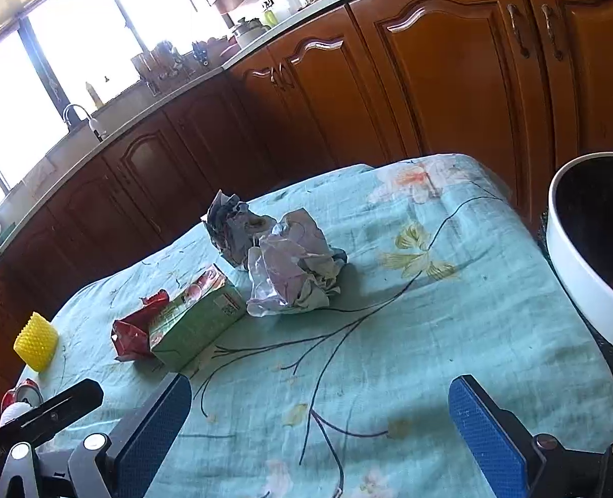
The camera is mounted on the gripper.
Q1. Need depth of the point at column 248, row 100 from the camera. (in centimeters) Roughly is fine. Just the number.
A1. 131

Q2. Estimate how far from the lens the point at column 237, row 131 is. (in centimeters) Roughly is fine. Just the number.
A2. 141

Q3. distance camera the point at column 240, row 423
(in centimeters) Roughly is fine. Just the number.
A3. 16

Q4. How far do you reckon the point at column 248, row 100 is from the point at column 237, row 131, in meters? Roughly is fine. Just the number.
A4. 0.17

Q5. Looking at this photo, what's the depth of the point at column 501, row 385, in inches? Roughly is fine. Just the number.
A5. 4

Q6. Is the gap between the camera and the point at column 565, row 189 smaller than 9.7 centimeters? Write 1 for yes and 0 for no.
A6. 0

